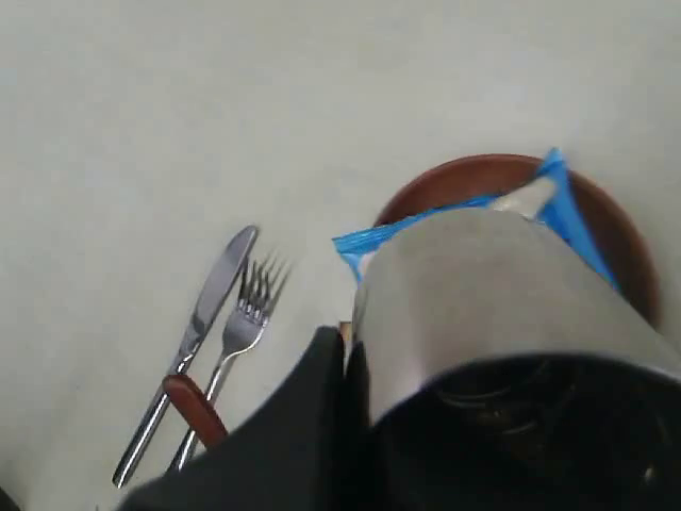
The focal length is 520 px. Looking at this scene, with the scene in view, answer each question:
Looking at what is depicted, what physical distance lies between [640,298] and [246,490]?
10.57 inches

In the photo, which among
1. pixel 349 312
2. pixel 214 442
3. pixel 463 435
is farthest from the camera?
pixel 349 312

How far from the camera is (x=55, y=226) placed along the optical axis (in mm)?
406

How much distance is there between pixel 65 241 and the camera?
40.2 centimetres

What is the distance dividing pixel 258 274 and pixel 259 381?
0.228ft

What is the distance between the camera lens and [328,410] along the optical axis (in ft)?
0.26

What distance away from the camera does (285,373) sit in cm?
33.5

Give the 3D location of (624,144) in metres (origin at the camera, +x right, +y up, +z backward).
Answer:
(0.149, 0.048, -0.278)

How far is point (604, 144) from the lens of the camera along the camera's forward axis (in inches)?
11.00

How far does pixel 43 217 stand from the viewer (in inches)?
16.17

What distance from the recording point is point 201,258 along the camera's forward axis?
0.36m

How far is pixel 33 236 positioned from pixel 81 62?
0.14m

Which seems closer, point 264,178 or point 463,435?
point 463,435

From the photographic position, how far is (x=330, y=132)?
13.12 inches

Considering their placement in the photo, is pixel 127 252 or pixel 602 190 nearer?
pixel 602 190

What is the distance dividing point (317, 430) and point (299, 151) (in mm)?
279

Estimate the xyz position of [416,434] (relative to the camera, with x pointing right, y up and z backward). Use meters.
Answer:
(0.011, -0.028, -0.073)

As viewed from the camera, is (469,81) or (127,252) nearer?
(469,81)

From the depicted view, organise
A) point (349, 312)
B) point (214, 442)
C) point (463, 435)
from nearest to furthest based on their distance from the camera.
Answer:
point (463, 435) → point (214, 442) → point (349, 312)

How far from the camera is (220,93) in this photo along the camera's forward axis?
0.36 metres

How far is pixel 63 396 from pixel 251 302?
0.572ft

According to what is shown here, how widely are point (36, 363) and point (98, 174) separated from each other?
0.15 m

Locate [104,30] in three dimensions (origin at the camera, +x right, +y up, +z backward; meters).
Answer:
(-0.177, 0.155, -0.400)
